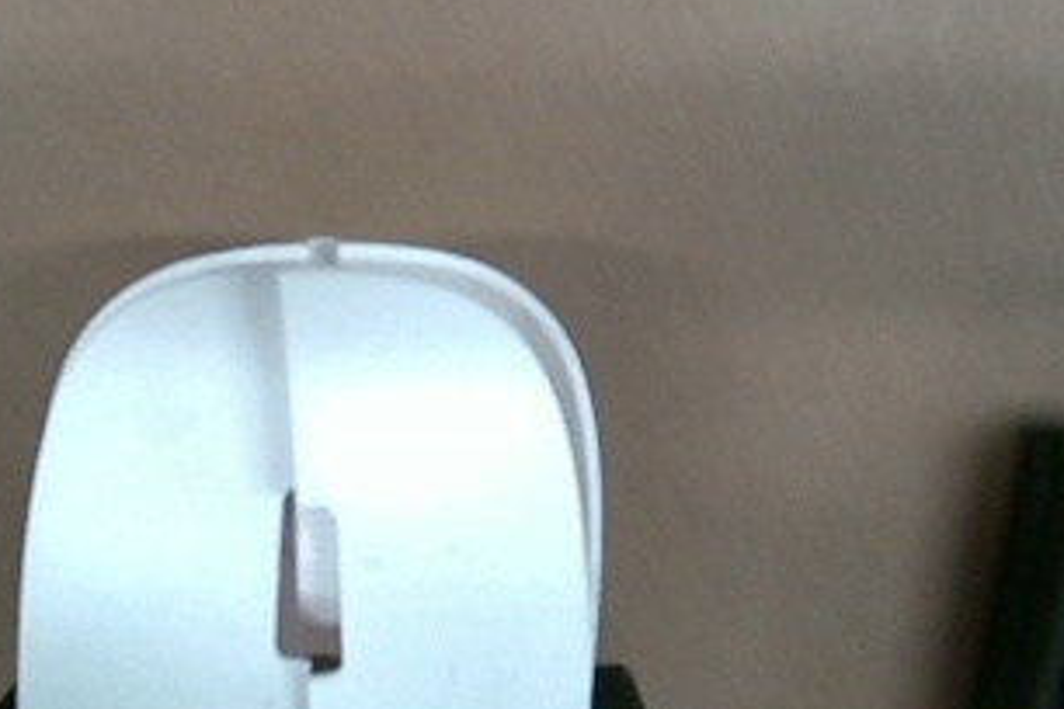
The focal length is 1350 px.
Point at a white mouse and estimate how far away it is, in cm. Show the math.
Pixel: (307, 606)
Edge pixels: (22, 667), (589, 667)
Size in pixels = 589 - 22 = 567 px
Physical size ≈ 5.6 cm
Distance from the camera = focal length * physical size / size in pixels = 1350 * 5.6 / 567 = 13.3 cm
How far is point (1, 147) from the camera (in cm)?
15.7
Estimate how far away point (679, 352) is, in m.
0.17
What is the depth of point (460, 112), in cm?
15.9
